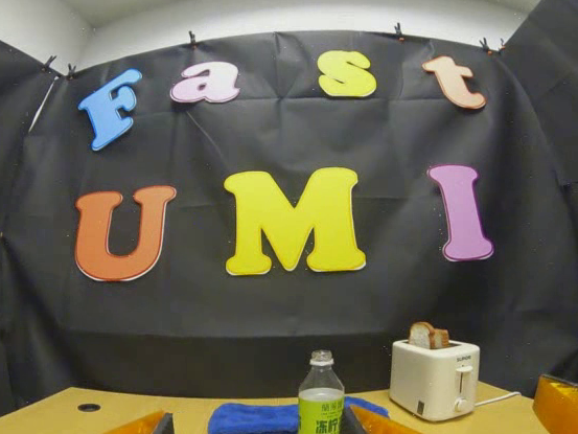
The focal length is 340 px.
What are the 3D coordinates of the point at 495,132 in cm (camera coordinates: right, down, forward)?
(61.3, -31.4, 82.7)

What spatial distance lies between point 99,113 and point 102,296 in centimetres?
70.9

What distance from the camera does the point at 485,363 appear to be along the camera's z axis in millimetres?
658

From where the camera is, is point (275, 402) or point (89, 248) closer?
point (275, 402)

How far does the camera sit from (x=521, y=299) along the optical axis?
0.691 meters

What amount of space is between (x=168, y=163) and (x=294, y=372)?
69.9cm

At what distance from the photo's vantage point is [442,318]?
71.1cm

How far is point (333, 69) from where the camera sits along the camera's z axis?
0.975 m

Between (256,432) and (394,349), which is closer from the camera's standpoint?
(256,432)

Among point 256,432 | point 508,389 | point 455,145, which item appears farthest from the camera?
point 455,145

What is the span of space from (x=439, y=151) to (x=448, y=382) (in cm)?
66.0

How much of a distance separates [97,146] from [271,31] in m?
0.788

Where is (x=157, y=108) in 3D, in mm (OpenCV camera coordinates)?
(-401, -412, 960)

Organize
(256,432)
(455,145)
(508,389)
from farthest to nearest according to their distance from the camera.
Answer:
(455,145) → (508,389) → (256,432)

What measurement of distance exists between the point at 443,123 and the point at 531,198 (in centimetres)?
34.6

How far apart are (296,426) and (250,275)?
39.9cm

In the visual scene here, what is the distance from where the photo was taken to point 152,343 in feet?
2.224

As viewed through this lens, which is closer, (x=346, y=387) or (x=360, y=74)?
(x=346, y=387)

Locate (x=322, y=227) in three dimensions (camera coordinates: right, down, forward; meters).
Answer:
(0.079, 0.027, 0.788)

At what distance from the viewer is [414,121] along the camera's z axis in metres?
0.880

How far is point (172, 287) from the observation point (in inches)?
28.95

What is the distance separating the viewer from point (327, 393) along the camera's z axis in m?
0.334

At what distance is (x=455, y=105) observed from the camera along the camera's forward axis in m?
0.883
